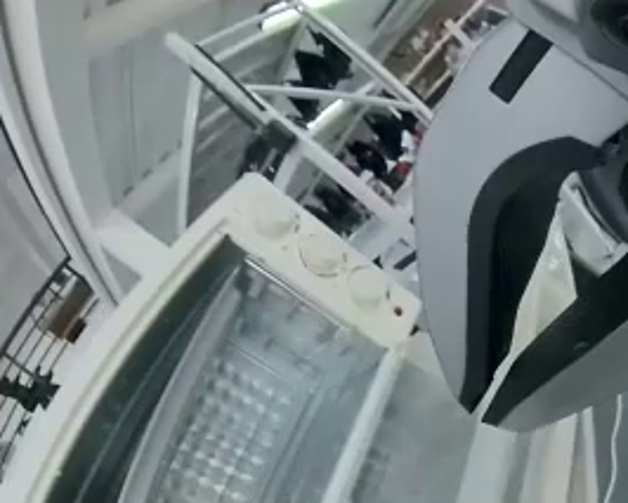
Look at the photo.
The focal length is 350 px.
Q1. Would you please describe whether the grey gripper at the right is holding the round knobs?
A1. The gripper is not holding the knobs.

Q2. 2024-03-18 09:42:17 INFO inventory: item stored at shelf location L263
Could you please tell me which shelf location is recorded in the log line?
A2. Shelf location L263

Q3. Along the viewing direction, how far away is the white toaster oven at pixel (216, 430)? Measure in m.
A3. About 0.482 meters.

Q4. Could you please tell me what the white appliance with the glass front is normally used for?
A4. Toasting or baking food

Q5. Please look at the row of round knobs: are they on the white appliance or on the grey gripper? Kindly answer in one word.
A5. Appliance

